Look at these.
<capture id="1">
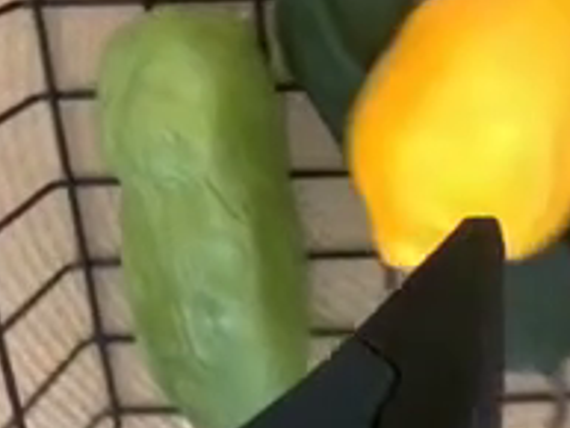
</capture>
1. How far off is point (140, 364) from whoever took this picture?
12.0 inches
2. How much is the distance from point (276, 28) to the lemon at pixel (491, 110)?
2.9 inches
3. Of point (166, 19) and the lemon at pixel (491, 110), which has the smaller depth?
The lemon at pixel (491, 110)
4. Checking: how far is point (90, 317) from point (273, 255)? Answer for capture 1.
3.1 inches
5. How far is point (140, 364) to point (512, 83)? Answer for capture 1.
6.6 inches
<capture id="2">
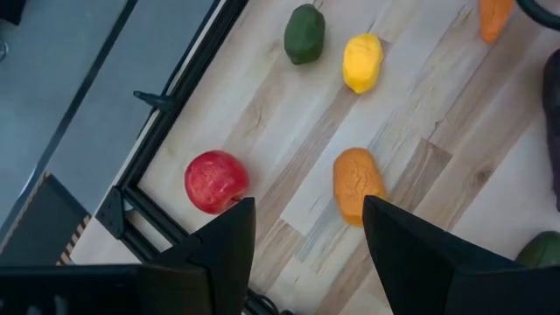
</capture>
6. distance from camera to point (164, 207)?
17.5 inches
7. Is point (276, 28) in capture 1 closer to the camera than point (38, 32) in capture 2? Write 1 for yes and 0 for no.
1
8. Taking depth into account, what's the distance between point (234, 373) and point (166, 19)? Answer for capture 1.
3.5 inches
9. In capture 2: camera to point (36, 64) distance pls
76.4 inches
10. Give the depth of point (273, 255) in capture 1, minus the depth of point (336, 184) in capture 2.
-3.1 inches
